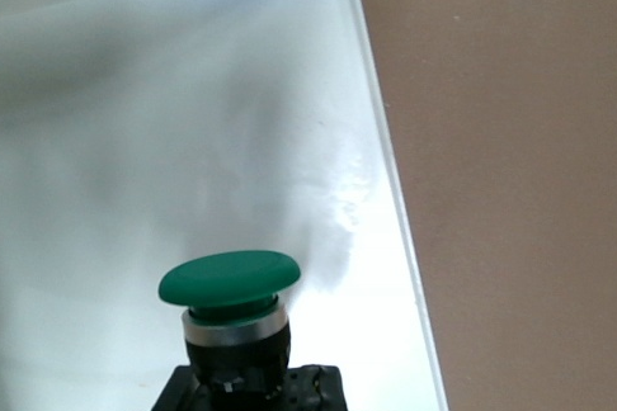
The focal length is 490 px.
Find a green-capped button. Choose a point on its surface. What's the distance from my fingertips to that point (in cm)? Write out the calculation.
Where the fingertips would meet: pixel (259, 396), depth ≈ 16.4 cm
Green-capped button: pixel (227, 286), depth ≈ 13.1 cm
Forward = object depth − fingertip depth = 13.1 − 16.4 = -3.3 cm
Right of the fingertips ≈ -0.6 cm
Down from the fingertips ≈ -4.1 cm
Total distance = √(forward² + right² + down²) = √((-3.3)² + (-0.6)² + (-4.1)²) = 5.3 cm
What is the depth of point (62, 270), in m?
0.223
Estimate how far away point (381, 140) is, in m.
0.216
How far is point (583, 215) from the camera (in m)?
0.292
